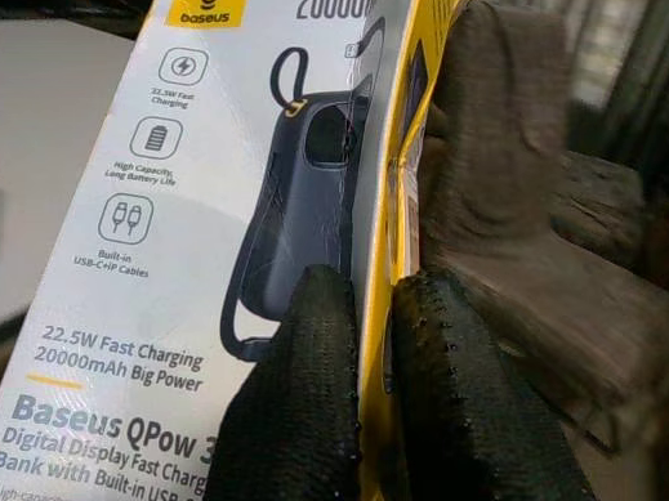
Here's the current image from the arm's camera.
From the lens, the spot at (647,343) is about 90.0 centimetres away.
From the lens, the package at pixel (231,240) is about 11.8 centimetres away.
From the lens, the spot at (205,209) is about 12.2 centimetres away.
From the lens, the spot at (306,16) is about 13.4 centimetres away.
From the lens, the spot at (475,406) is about 5.9 centimetres away.
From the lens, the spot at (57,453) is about 10.2 centimetres away.
